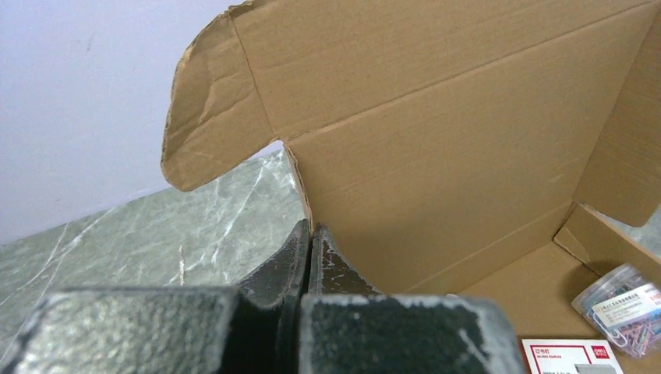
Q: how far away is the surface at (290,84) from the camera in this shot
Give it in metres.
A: 0.135 m
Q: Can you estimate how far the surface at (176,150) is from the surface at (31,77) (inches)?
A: 14.4 in
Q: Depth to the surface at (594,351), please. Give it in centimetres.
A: 27.4 cm
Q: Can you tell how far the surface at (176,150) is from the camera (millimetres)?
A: 131 mm
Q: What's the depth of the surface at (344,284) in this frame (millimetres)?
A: 80 mm
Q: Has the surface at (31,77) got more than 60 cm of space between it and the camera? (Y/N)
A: N
